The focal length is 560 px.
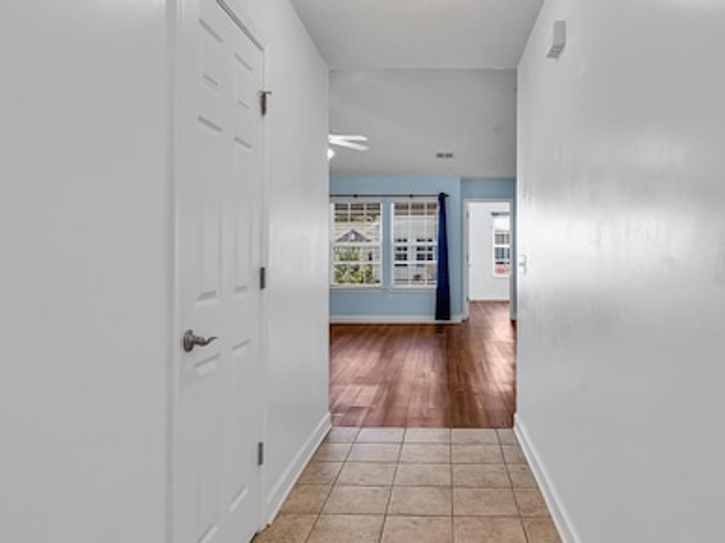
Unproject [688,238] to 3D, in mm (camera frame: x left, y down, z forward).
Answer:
(-680, -69, 1097)

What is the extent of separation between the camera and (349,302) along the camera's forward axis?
9.35m

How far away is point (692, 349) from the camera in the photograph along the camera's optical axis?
1.10 meters

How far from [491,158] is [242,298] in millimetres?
6413

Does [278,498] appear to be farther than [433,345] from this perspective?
No

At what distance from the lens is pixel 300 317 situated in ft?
10.0

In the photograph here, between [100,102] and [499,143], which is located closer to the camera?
[100,102]

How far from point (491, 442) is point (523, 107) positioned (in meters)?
2.09

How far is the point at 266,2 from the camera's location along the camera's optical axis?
2460mm

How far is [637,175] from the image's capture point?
139cm

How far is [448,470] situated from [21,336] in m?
2.42

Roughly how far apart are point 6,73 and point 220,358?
3.90 ft

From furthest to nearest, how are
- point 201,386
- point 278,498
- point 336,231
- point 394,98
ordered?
point 336,231 → point 394,98 → point 278,498 → point 201,386

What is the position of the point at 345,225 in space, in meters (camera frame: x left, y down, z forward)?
(0.24, -0.78, 9.33)

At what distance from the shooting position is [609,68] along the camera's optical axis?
1.63m

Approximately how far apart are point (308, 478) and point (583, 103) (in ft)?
7.39

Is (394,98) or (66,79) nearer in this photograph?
(66,79)

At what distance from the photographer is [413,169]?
343 inches

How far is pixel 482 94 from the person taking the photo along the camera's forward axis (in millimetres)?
6108

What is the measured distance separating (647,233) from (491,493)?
5.98ft

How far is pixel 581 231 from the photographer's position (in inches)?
78.0

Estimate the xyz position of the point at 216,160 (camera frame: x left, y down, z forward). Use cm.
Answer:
(48, -38, 192)

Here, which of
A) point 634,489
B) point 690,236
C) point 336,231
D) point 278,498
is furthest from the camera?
point 336,231
